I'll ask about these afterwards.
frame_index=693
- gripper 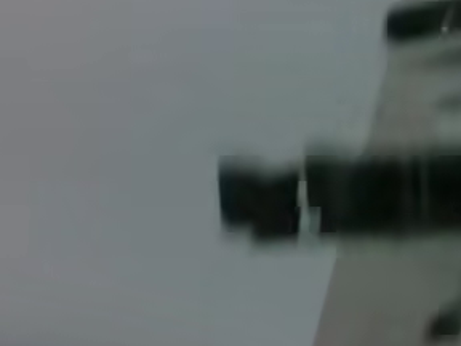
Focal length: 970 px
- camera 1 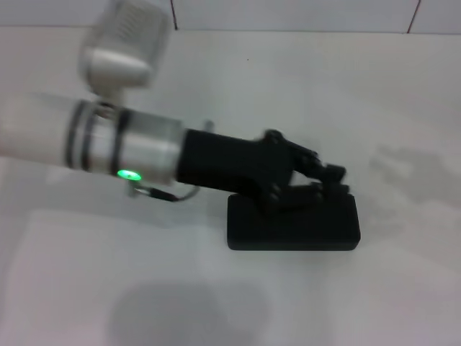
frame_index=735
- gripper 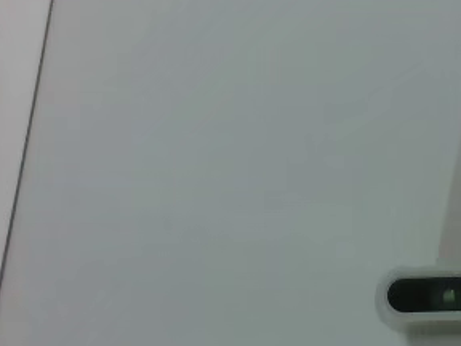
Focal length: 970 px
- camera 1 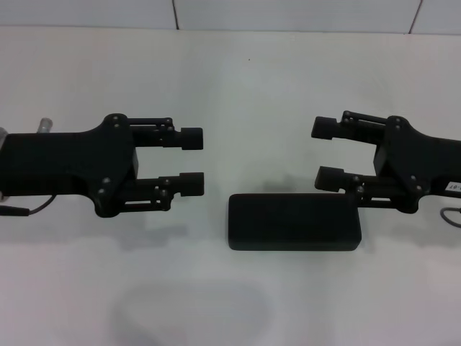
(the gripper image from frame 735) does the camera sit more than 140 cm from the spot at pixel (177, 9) No
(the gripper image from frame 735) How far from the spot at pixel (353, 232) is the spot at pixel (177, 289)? The distance is about 16.7 cm.
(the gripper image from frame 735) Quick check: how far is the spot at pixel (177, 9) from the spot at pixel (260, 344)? It comes to 30.9 cm.
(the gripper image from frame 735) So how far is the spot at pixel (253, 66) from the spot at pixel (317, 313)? approx 22.8 cm
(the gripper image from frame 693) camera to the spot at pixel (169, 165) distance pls Roughly 73.6 cm.
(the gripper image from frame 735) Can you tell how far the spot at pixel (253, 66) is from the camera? Somewhere near 87.5 cm.
